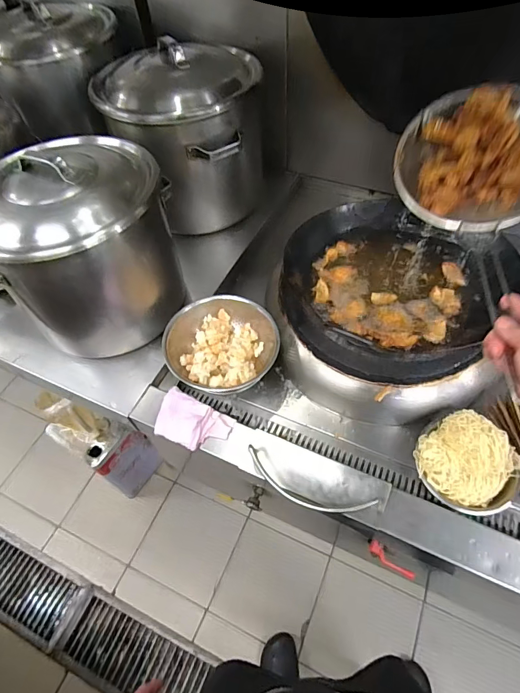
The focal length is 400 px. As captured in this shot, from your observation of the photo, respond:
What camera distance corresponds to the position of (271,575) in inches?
47.99

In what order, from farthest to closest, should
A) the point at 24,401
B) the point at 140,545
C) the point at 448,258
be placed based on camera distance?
1. the point at 24,401
2. the point at 140,545
3. the point at 448,258

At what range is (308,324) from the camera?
776 millimetres

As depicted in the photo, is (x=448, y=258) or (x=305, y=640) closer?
(x=448, y=258)

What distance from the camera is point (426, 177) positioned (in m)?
0.601

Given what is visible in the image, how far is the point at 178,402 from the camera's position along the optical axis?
2.409 ft

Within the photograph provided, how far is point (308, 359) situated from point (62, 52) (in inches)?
36.79

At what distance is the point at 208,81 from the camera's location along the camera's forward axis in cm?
91.7

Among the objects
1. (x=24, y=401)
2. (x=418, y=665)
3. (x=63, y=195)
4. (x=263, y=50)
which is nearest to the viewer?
(x=63, y=195)

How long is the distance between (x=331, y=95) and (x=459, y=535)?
0.968 m

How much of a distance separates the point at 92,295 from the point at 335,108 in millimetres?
735

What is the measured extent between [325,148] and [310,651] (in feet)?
4.509

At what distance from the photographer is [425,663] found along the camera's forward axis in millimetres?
1074

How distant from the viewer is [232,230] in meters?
1.074

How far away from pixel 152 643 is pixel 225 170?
4.243 ft

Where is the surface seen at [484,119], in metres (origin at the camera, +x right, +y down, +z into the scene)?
(0.333, -0.337, 0.597)

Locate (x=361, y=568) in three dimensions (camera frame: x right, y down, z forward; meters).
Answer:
(0.296, 0.651, 1.175)

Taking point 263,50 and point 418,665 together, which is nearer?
point 263,50

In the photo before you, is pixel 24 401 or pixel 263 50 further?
pixel 24 401

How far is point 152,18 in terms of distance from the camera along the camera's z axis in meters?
1.018

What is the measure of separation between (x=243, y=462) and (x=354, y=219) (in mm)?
544

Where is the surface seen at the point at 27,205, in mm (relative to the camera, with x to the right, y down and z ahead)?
(-395, -239, 680)

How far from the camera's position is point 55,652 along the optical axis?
1131 millimetres
